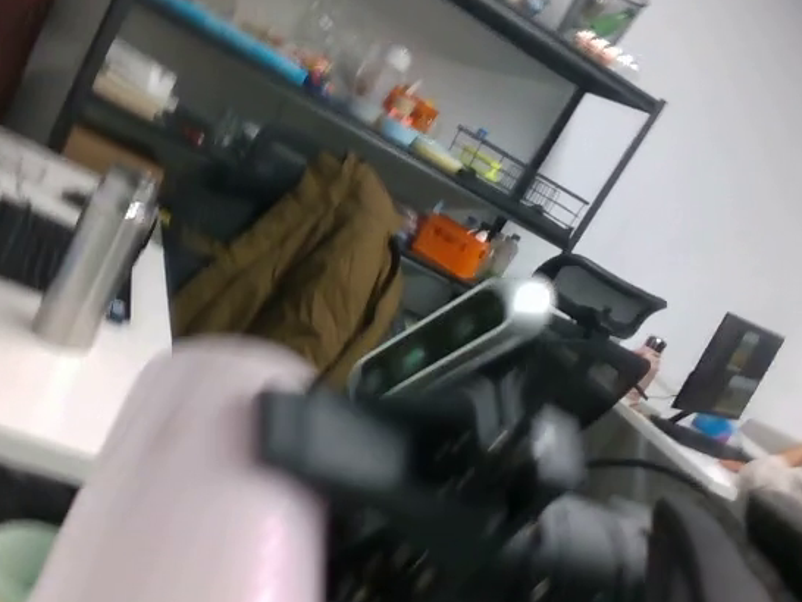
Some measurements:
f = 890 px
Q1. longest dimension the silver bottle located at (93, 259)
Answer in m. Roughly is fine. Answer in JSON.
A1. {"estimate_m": 0.25}

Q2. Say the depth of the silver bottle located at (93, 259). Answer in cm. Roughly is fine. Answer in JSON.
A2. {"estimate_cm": 113}

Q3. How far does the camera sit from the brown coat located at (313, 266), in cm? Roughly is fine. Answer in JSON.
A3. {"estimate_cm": 182}

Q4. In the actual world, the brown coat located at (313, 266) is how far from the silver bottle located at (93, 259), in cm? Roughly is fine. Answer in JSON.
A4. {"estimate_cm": 73}

